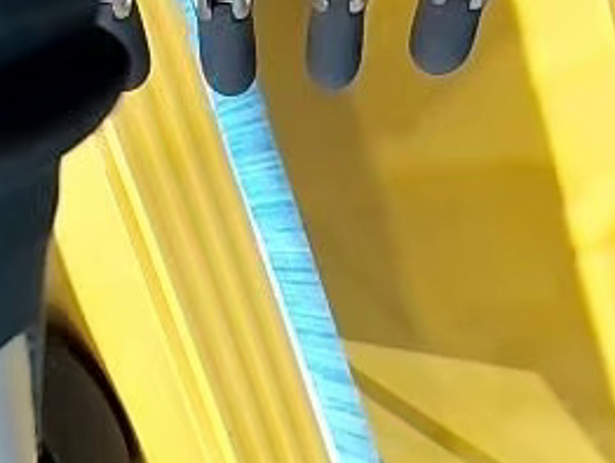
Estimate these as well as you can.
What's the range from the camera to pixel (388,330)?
73.9 cm
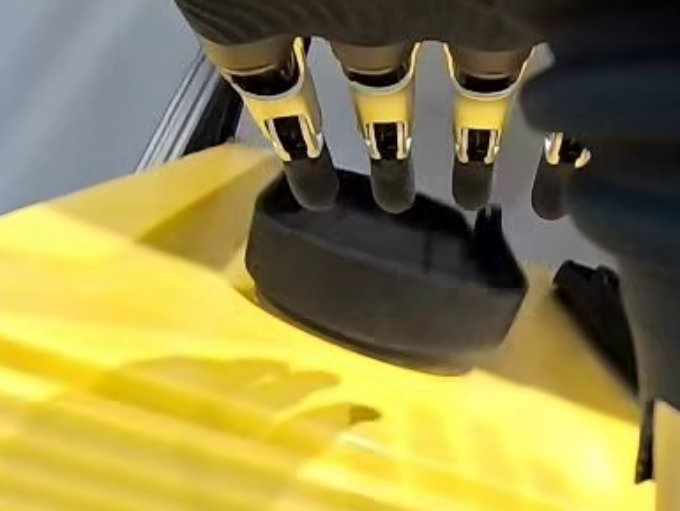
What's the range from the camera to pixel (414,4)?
8.6 cm
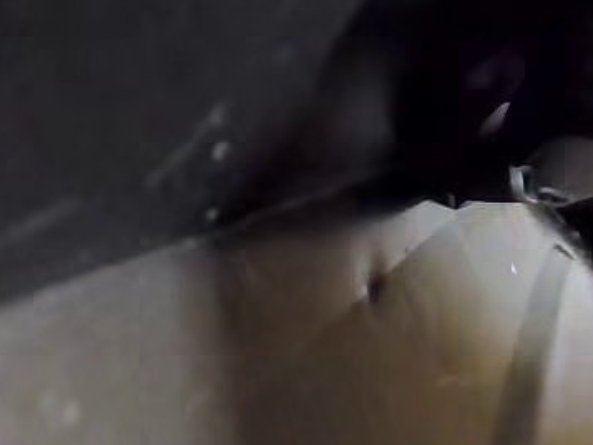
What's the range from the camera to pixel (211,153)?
9.0 cm
